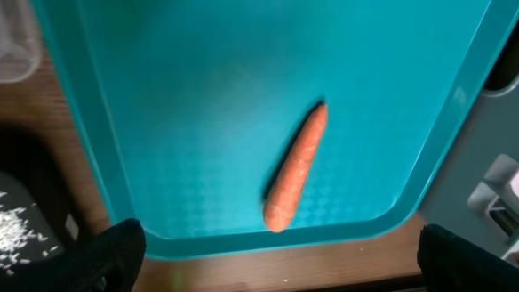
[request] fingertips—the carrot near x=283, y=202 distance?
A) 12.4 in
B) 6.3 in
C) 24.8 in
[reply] B) 6.3 in
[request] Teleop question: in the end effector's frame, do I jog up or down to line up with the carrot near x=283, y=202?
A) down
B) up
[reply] A) down
